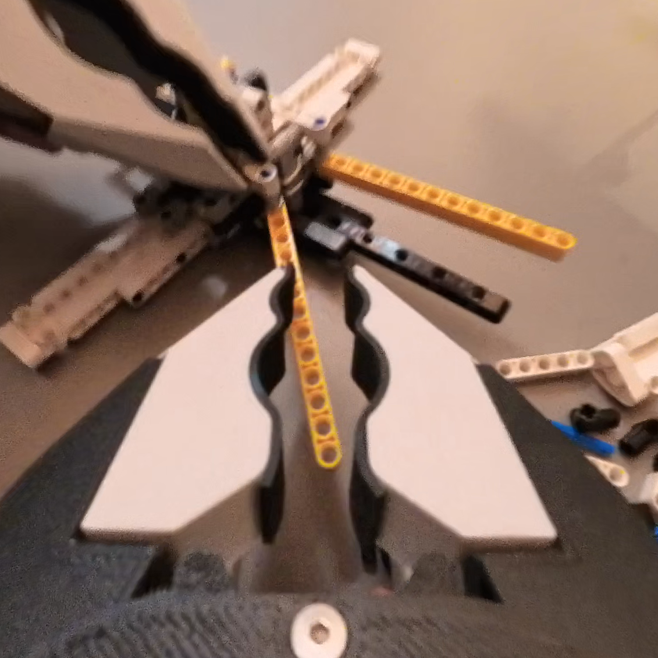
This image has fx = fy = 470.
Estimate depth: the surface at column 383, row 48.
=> About 27.1 cm from the camera.
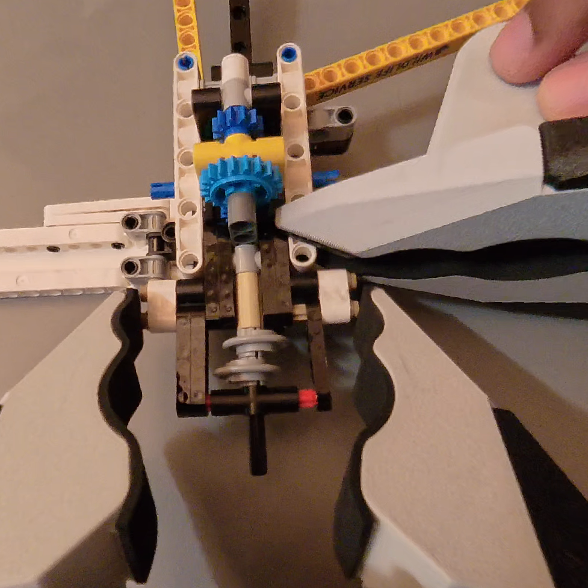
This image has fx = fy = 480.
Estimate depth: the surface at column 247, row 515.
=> About 14.2 cm from the camera.
